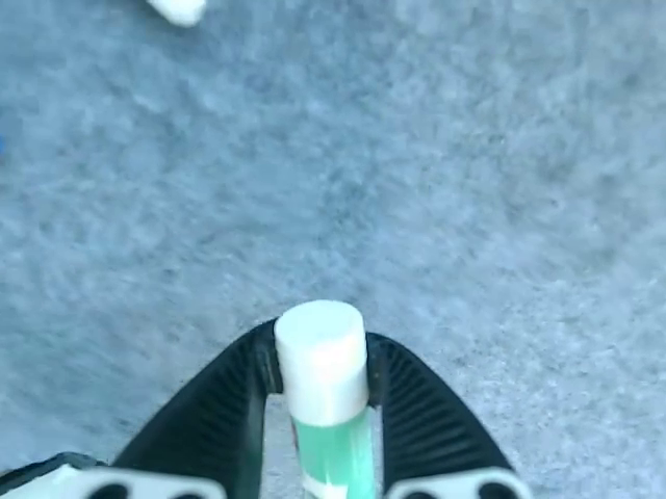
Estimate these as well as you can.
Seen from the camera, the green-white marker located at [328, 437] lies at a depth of 11 cm.
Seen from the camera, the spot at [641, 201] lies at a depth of 13 cm.
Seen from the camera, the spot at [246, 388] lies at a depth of 10 cm.
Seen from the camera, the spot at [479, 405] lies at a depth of 16 cm.
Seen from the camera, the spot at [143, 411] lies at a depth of 17 cm.
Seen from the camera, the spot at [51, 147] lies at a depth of 13 cm.
